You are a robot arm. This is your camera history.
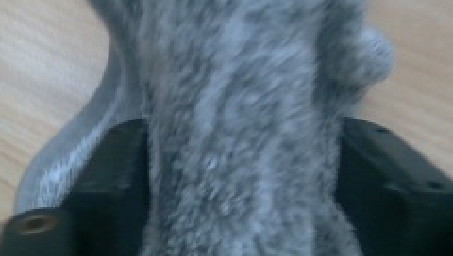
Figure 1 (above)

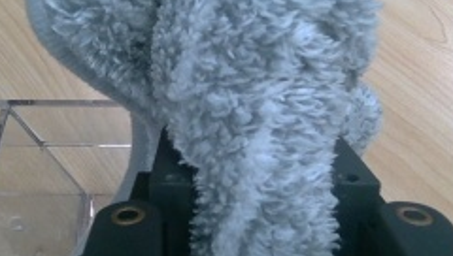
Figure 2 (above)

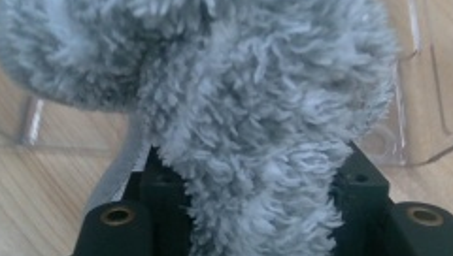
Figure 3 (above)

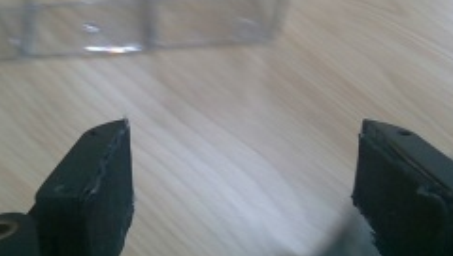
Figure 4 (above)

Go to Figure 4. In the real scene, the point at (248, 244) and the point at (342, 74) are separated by 122 millimeters, point to point.
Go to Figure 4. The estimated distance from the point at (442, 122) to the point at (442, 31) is 71 millimeters.
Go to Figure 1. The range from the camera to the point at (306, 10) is 81 millimeters.
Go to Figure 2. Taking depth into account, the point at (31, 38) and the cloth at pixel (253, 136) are 277 millimeters apart.
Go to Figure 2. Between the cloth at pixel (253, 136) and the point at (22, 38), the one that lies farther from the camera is the point at (22, 38).
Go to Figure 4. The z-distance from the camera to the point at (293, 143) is 239 millimeters.
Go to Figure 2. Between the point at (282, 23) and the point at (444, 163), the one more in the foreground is the point at (282, 23).
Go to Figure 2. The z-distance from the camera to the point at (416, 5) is 337 millimeters.
